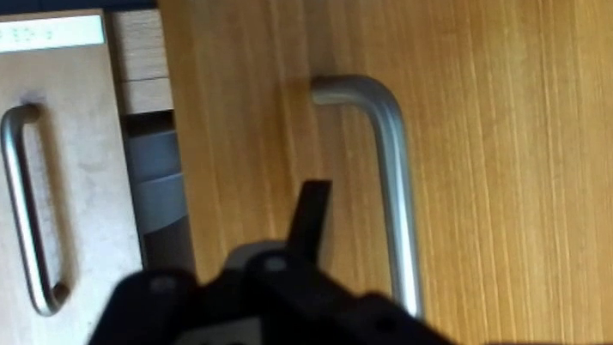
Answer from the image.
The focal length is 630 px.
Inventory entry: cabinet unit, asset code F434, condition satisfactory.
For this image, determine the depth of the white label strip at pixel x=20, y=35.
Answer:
about 33.8 centimeters
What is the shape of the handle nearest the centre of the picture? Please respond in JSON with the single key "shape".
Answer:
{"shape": "long bar with a curved bend at its upper end"}
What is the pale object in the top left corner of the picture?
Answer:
A white label strip
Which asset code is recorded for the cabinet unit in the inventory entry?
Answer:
The recorded asset code is F434.
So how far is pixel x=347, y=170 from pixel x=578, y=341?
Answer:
about 19.9 centimeters
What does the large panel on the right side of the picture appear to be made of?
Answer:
The panel appears to be made of wood or a wood-grain material.
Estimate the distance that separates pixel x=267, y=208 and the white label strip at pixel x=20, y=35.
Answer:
about 21.2 centimeters
